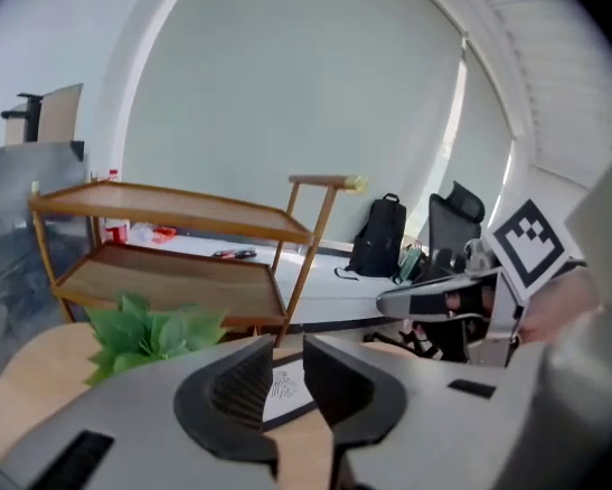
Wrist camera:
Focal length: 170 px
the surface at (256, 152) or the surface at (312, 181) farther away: the surface at (256, 152)
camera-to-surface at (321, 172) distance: 81.0 centimeters
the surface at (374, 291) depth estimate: 99.5 centimeters
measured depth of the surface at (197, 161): 56.4 centimeters
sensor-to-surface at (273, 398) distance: 22.0 centimeters
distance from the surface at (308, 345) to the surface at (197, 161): 75.4 centimeters
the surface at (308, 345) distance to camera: 9.7 centimeters
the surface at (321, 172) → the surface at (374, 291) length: 75.2 centimeters
